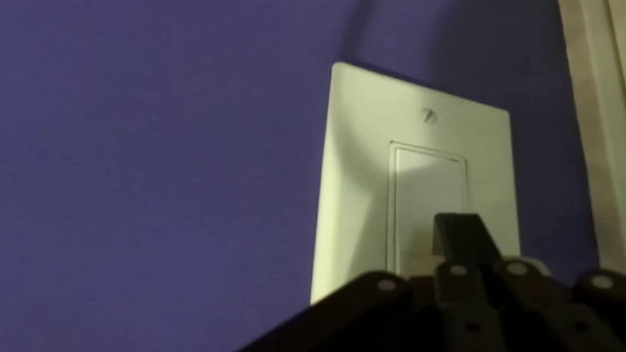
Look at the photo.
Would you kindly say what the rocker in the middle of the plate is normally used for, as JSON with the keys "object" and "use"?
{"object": "rocker switch", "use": "turning a light or other electrical device on and off"}
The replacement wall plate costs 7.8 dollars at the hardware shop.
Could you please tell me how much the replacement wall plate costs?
The replacement wall plate costs 7.8 dollars.
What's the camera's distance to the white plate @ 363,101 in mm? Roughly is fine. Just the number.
189
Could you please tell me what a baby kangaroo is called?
A joey
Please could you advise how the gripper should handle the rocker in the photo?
Press gently on one end of the rocker with a closed fingertip until it clicks, without prying at the plate or forcing it.
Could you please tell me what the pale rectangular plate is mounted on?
The pale plate is mounted on a purple-blue wall.
